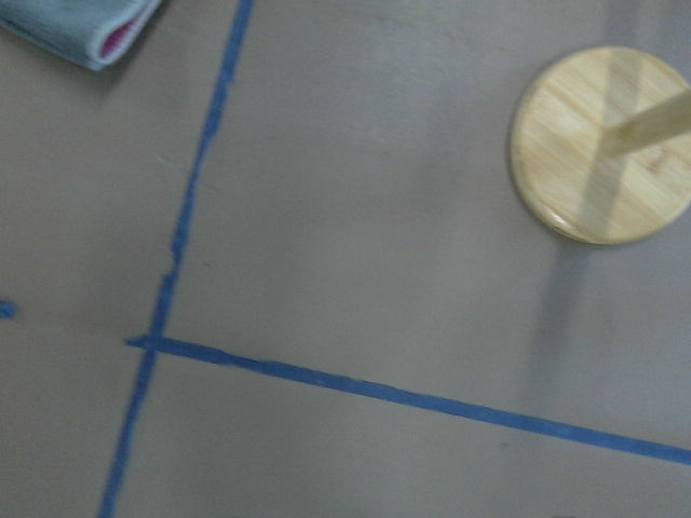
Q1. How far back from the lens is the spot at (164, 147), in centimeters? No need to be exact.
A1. About 33 cm.

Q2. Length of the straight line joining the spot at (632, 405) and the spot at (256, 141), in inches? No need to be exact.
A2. About 12 in.

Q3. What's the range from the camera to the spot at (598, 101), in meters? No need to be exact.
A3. About 0.33 m.

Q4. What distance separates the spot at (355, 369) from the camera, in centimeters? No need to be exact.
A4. About 33 cm.

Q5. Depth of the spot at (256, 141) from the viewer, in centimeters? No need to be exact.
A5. About 33 cm.

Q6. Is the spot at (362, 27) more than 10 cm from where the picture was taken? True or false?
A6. True.

